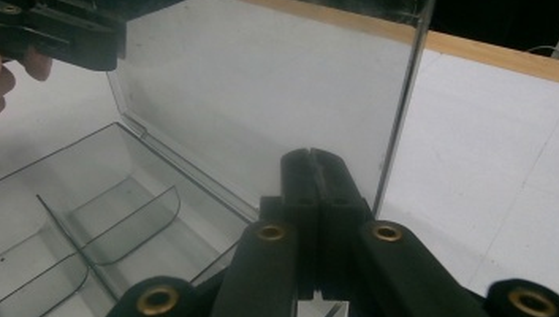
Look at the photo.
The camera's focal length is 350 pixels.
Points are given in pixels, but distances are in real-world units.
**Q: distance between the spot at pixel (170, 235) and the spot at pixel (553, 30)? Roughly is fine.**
163 centimetres.

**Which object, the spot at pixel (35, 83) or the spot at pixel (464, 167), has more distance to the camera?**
The spot at pixel (35, 83).

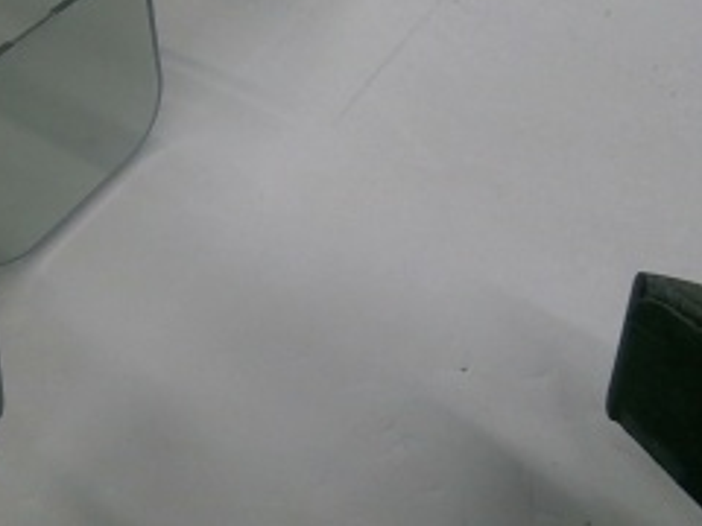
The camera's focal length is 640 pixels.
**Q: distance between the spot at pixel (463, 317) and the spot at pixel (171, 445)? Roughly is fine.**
6 centimetres.

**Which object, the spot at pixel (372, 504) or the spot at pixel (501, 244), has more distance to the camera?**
The spot at pixel (501, 244).

